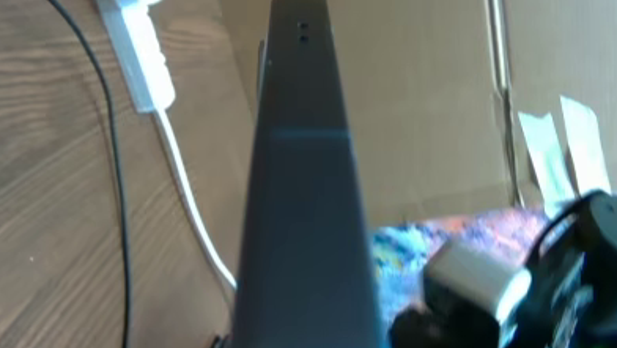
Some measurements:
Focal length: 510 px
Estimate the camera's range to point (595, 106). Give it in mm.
864 mm
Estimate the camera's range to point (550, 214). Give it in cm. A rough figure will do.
93 cm
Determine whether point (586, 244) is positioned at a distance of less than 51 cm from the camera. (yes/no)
yes
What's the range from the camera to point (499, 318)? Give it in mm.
218 mm
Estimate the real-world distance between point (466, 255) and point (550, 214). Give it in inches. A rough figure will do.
31 in
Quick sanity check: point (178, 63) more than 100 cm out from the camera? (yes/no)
no
